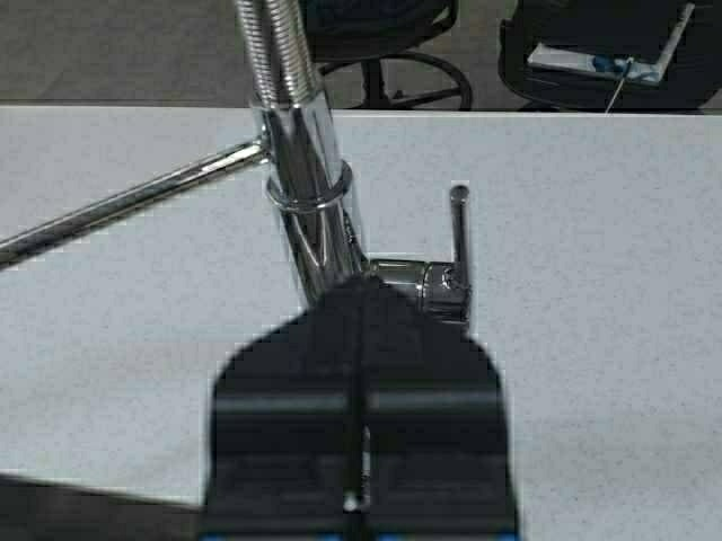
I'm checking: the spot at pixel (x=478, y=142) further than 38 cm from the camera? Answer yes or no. yes
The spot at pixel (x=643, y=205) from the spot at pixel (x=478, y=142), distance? 17.3 cm
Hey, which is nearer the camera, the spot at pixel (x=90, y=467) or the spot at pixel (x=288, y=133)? the spot at pixel (x=288, y=133)
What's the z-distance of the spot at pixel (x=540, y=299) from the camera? 57.4 cm
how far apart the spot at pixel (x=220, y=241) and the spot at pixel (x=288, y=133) 39.3 cm
